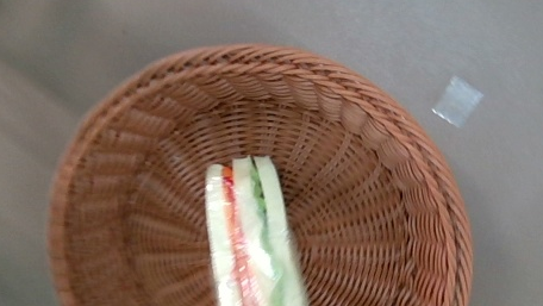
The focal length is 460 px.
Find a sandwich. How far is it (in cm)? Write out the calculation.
Position in the image: (255, 274)
Opposite edges: (213, 282), (299, 270)
Span in pixels = sqrt((299 - 213)**2 + (282 - 270)**2) = 87 px
Actual span ~ 5.2 cm
Distance = focal length * actual span / span in pixels = 460 * 5.2 / 87 = 27.5 cm
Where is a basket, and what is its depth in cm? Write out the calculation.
Position in the image: (384, 216)
Opposite edges: (48, 242), (470, 242)
Span in pixels = 470 - 48 = 422 px
Actual span ~ 27.5 cm
Distance = focal length * actual span / span in pixels = 460 * 27.5 / 422 = 30.0 cm
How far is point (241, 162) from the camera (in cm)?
30.6
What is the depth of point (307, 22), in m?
0.328
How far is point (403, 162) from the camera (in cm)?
28.9
